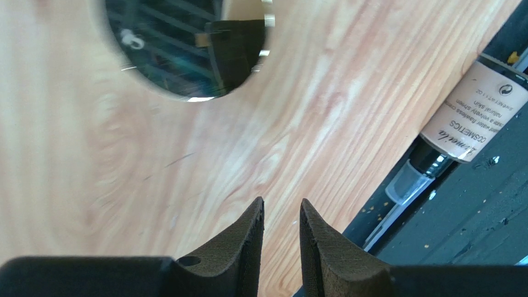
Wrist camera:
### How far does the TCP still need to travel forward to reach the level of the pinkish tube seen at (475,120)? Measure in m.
0.039

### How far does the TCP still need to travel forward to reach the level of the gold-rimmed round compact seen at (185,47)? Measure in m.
0.013

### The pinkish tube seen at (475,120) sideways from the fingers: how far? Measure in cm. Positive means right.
10.2

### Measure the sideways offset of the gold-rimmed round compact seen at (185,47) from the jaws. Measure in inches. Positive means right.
-1.3

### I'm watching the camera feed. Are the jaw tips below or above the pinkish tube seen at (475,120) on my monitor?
below

